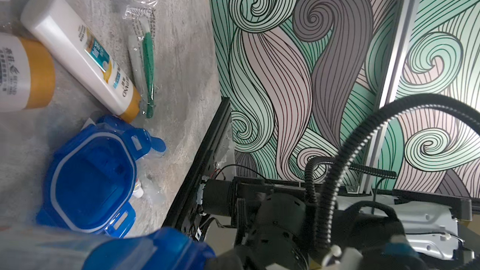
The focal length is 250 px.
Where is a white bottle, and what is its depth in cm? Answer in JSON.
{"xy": [51, 19], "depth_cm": 15.4}
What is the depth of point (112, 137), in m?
0.208
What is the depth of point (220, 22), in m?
0.631
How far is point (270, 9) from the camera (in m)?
0.595
